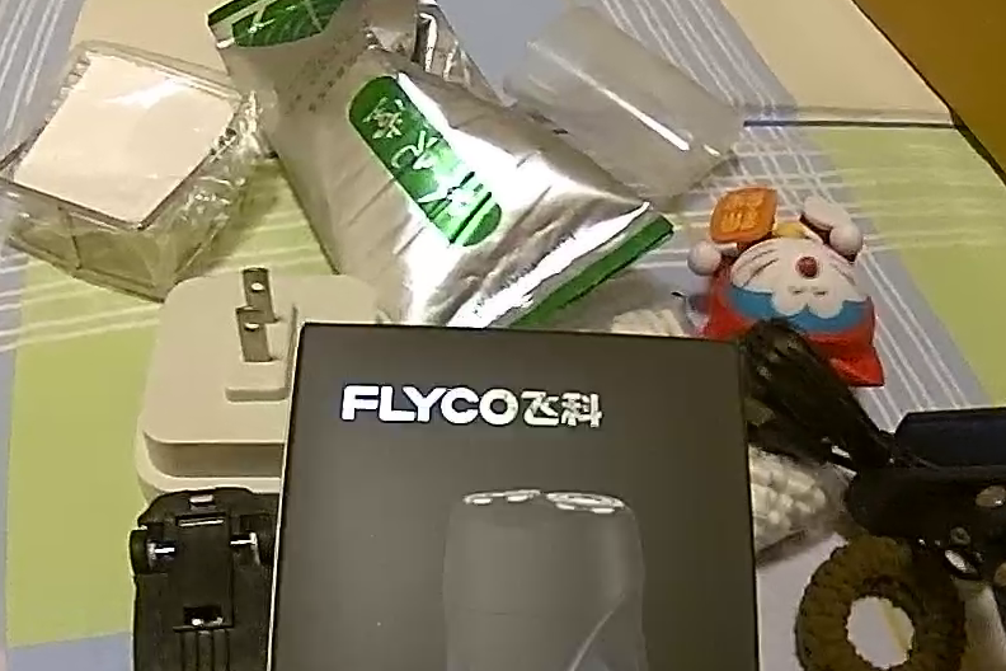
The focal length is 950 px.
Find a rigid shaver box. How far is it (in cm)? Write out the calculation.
Location: (516, 620)
Opposite edges: (272, 641), (755, 648)
Size in the image = √((755 − 272)² + (648 − 641)²) = 483 px
True size ≈ 7.4 cm
Distance from the camera = focal length × true size / size in the image = 950 × 7.4 / 483 = 14.6 cm
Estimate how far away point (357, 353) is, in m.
0.156
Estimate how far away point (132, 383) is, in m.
0.247
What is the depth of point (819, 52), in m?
0.387
